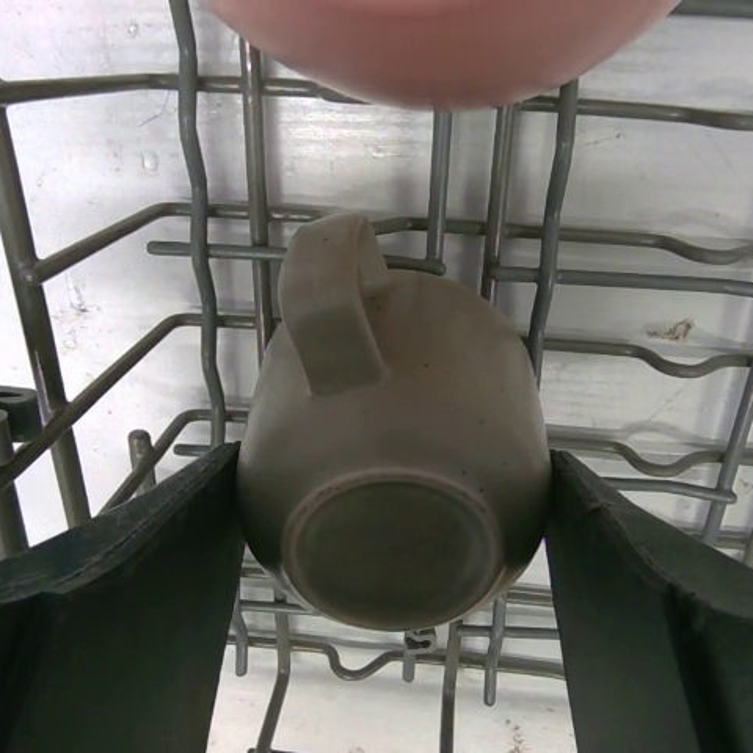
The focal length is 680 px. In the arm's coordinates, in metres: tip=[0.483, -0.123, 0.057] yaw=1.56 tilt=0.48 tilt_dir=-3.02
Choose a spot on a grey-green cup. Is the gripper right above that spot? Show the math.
Grey-green cup: at (396, 455)
Spot straight below the gripper: (398, 461)
Gap right in the picture ≈ 0.003 m
Gap up in the picture ≈ 0.021 m
Picture right, in the arm's axes = (cos(yaw), sin(yaw)) = (cos(1.56), sin(1.56)) = (0.011, 1.000)
Picture up, in the arm's axes = (-sin(yaw), cos(yaw)) = (-1.000, 0.011)
Move = gap right × picture right + gap up × picture up = 0.003 × (0.011, 1.000) + 0.021 × (-1.000, 0.011) = (-0.021, 0.003) m
Goal = tip + move = (0.483, -0.123) + (-0.021, 0.003) = (0.462, -0.120) m
Length of the move = √((-0.021)² + 0.003²) = 0.021 m
Lined up (within 0.02 m)? 0.021 ≥ 0.02, so no
